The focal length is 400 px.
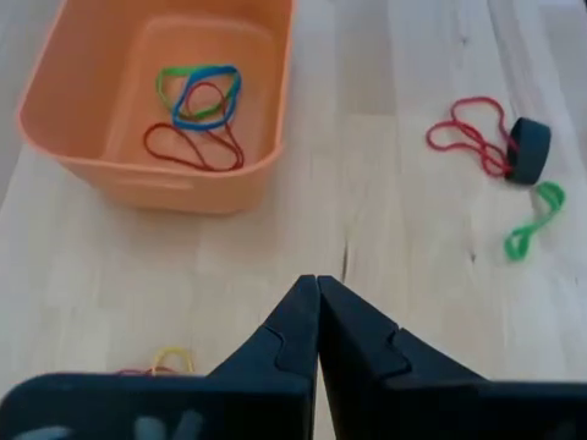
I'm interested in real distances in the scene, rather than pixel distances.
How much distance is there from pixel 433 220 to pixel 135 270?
205mm

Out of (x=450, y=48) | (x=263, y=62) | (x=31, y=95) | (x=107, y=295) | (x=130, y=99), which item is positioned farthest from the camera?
(x=450, y=48)

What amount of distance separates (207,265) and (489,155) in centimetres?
22.4

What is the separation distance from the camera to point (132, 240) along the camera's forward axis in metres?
0.257

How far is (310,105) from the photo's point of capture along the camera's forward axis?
31.3 cm

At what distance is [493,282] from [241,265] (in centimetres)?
16.6

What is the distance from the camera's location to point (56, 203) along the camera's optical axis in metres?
0.262

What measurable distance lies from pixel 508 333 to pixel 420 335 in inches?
2.22

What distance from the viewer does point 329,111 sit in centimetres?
31.2

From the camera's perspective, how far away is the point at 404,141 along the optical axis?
0.307 metres

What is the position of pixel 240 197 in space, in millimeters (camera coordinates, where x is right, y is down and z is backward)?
(-32, -13, -235)

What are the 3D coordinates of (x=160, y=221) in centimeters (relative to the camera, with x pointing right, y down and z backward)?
(-9.1, 0.1, -26.4)

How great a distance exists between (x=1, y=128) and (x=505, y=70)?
40.6 cm

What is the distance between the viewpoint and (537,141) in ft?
0.972

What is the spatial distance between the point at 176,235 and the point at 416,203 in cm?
16.8

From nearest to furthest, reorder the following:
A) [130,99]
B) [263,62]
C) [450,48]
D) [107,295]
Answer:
[107,295] < [130,99] < [263,62] < [450,48]

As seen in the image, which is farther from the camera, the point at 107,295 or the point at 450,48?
the point at 450,48

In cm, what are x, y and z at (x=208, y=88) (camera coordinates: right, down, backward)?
(-6.7, -10.3, -30.7)

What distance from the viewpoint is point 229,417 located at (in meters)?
0.035

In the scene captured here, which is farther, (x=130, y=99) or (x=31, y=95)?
(x=130, y=99)

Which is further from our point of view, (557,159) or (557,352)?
(557,159)

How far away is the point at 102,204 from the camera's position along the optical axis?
10.44 inches

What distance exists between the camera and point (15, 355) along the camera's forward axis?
0.730 ft
